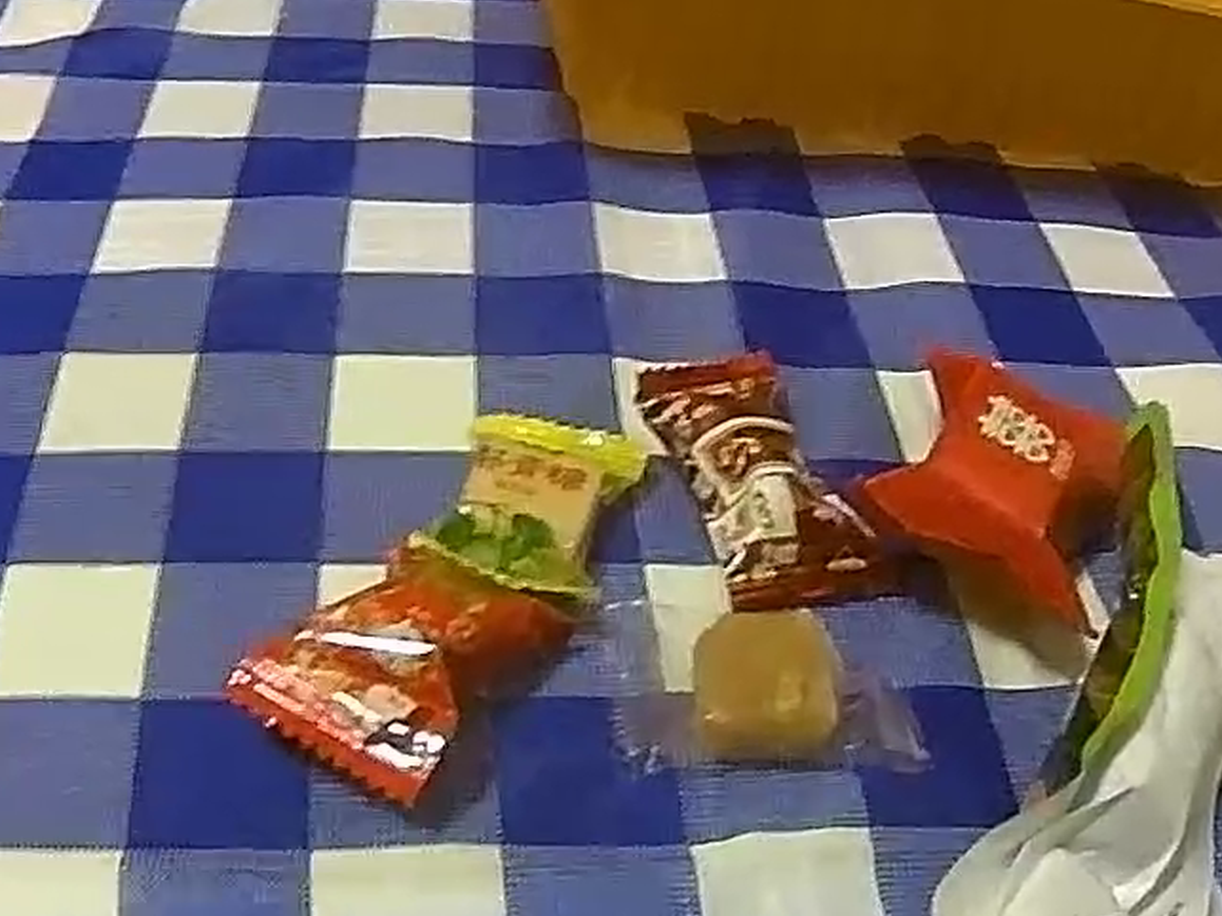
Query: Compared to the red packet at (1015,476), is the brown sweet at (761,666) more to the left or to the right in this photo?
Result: Left.
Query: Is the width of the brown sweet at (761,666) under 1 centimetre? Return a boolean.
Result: False
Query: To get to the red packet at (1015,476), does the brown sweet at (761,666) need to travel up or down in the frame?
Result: Up.
